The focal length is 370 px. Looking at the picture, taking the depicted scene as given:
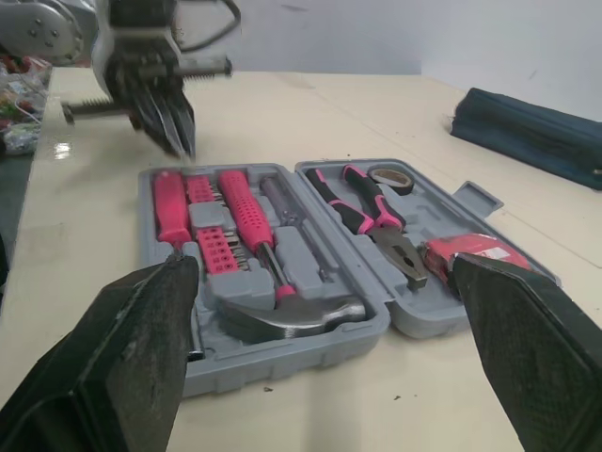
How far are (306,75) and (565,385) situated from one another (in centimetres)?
81.0

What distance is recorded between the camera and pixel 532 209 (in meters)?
0.38

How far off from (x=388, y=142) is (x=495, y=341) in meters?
0.45

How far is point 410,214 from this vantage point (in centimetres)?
29.7

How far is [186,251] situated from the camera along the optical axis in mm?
224

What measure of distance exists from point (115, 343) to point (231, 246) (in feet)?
0.60

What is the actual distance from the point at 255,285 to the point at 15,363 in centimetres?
11.5

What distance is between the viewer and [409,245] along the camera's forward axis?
0.834ft

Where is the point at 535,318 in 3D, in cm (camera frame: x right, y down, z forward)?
(4.2, 1.7, 6.6)

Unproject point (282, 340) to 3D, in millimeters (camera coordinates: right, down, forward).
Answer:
(-9, 54, 173)

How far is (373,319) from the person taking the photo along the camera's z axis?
190mm

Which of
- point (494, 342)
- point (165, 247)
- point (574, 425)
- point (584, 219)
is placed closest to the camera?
point (574, 425)

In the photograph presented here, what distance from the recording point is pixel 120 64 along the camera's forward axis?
0.26 m

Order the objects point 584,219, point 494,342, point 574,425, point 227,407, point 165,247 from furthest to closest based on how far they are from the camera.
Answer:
point 584,219 → point 165,247 → point 227,407 → point 494,342 → point 574,425

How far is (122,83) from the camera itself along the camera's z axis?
0.851 feet

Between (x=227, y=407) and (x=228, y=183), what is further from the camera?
(x=228, y=183)

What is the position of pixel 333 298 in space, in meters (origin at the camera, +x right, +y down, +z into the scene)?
(0.018, 0.041, 0.206)

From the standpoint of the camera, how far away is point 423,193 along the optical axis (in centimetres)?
33.7

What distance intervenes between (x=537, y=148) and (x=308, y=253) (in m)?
0.42

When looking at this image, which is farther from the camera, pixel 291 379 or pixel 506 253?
pixel 506 253

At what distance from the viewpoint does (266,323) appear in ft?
0.59

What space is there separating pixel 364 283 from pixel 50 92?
503 mm

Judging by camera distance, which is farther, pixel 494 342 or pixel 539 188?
pixel 539 188
